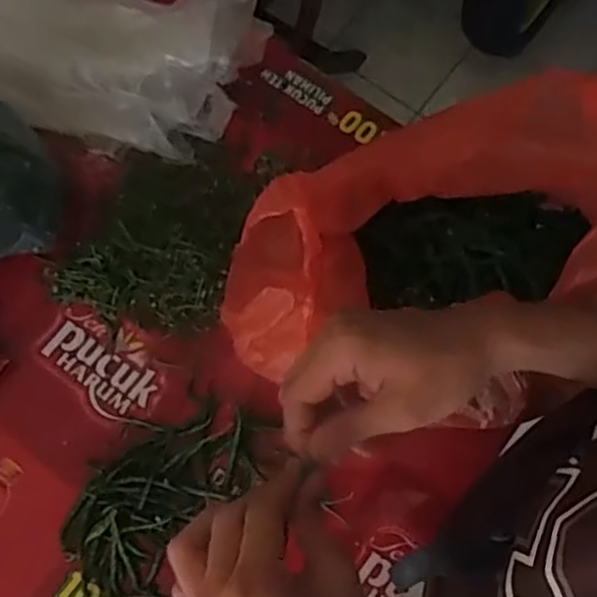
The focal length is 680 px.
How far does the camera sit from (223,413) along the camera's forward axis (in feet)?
2.487

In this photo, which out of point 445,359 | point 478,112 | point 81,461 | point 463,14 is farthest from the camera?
point 463,14

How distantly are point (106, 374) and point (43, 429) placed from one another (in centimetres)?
9.0

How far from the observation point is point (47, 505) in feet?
2.403

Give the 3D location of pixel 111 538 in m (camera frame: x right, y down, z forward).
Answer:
(-0.197, 0.253, 0.701)

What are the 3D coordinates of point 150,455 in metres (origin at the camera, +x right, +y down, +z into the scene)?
(-0.161, 0.172, 0.733)

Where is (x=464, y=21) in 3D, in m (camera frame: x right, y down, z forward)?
(0.431, -0.704, 1.822)

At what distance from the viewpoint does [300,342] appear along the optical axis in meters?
0.558

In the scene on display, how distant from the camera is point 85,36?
89.2 centimetres

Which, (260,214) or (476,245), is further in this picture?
(476,245)

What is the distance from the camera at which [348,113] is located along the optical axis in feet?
2.946

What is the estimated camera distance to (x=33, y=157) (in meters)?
0.784

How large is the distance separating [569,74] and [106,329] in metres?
0.558

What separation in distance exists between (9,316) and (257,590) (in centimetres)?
60.2

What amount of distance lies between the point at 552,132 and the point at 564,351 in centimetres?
37.2

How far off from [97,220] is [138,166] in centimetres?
8.7

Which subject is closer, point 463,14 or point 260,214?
point 260,214

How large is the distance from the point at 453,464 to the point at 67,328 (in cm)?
46.9

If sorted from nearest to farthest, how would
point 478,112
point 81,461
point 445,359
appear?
1. point 445,359
2. point 478,112
3. point 81,461

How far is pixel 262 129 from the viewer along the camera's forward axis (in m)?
0.887

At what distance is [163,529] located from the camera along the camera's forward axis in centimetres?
70.6

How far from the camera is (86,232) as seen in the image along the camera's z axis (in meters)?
0.833
